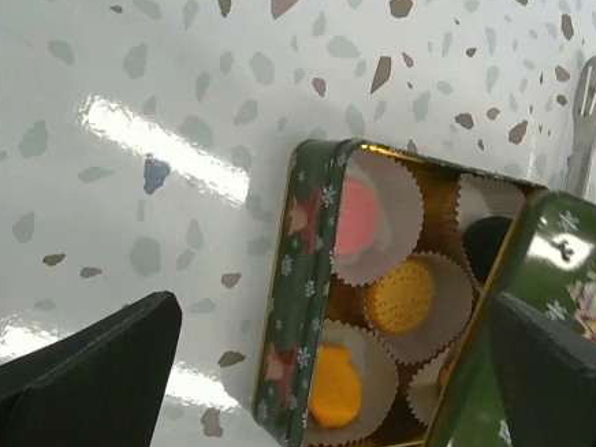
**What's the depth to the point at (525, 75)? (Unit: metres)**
0.388

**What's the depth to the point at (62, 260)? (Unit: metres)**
0.254

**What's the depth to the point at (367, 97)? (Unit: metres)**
0.321

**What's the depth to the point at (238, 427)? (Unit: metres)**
0.308

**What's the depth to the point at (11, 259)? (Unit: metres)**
0.245

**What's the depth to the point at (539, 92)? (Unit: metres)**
0.397

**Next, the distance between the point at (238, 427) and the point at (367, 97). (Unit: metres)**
0.206

